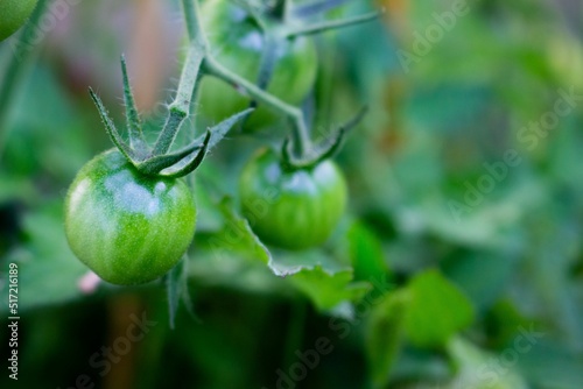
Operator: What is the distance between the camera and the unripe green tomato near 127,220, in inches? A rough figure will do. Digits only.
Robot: 11
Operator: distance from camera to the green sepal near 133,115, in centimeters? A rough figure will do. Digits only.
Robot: 27
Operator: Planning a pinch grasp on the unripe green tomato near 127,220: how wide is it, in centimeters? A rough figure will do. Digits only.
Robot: 3
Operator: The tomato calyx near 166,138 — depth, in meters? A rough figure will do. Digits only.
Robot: 0.27
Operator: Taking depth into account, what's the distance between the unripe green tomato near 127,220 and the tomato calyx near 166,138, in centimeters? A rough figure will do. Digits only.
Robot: 2
